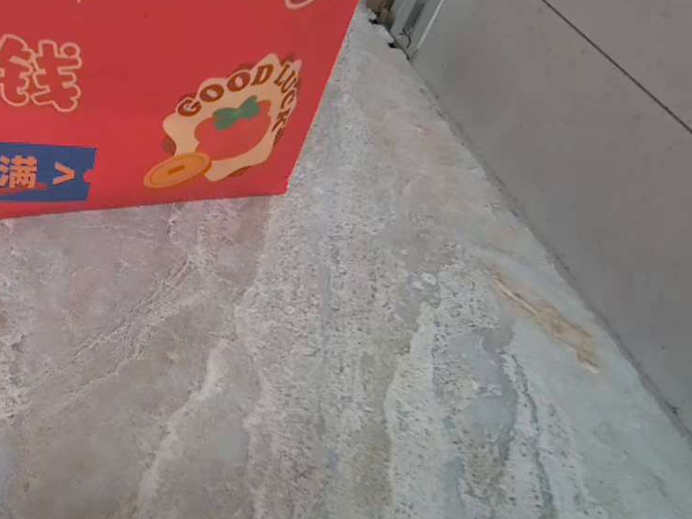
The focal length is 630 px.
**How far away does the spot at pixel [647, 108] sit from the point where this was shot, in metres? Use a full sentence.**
Relative to the camera, the spot at pixel [647, 108] sits at a depth of 0.36 m.

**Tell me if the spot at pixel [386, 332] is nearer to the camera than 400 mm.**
yes

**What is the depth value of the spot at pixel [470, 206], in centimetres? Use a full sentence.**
The distance between the lens and the spot at pixel [470, 206] is 35 cm.

